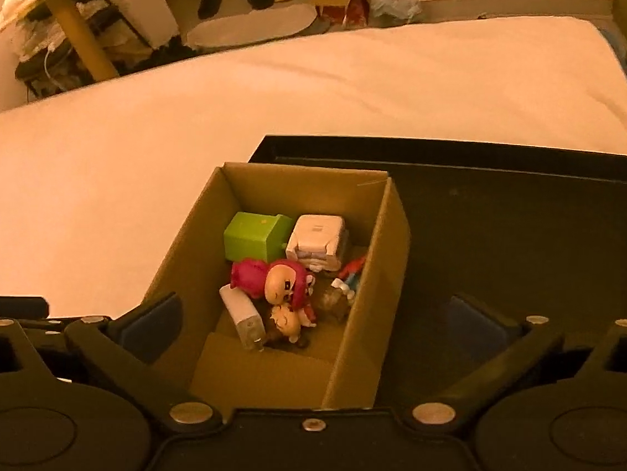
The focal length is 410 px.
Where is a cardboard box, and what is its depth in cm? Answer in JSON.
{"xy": [337, 370], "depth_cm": 22.4}
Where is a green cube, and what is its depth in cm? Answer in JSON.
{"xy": [251, 235], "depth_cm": 35.7}
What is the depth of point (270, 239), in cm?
35.2
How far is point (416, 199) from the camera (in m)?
0.404
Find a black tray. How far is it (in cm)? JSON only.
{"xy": [528, 230], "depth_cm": 34.3}
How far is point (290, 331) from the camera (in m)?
0.317
